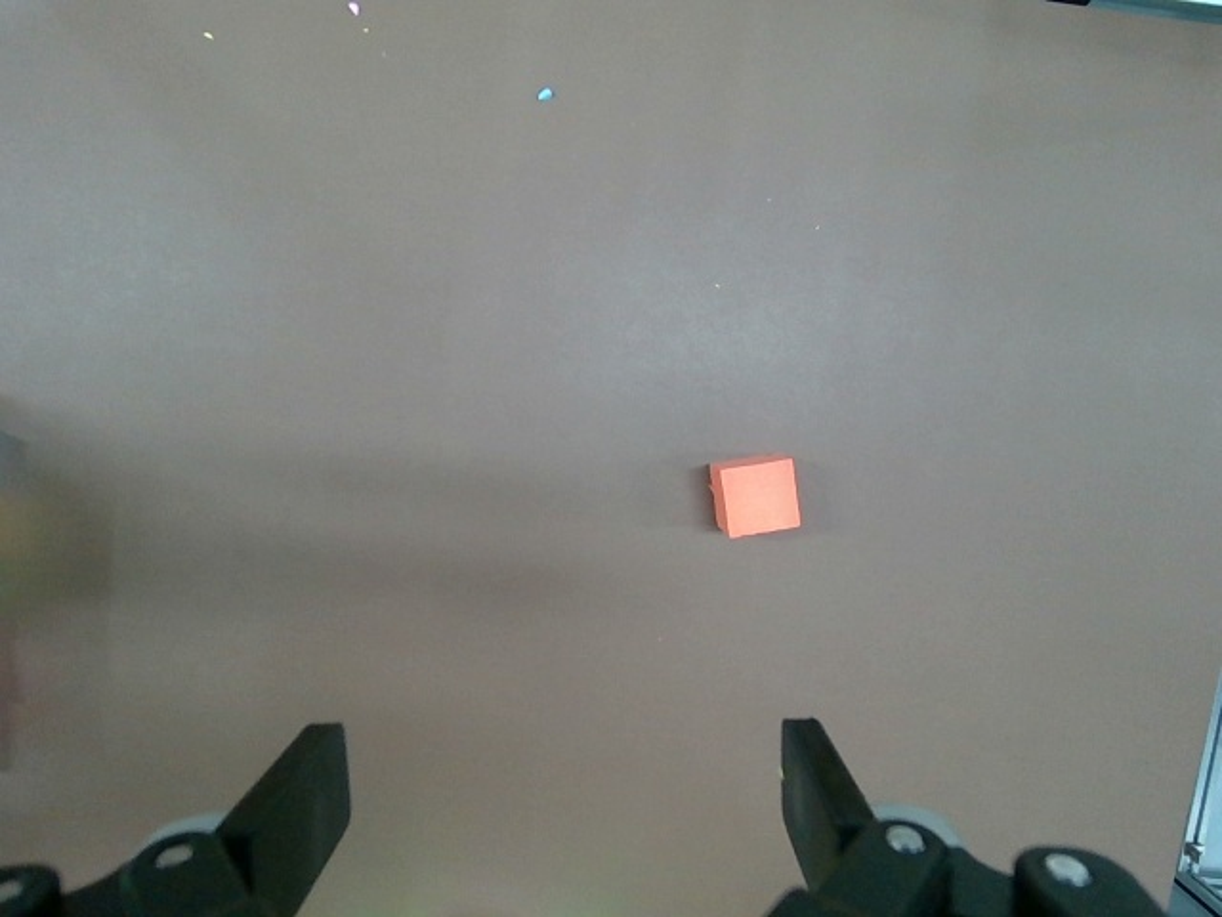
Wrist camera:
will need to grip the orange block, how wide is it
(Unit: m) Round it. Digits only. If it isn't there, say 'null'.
0.07
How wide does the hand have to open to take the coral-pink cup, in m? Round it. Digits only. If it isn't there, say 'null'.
null
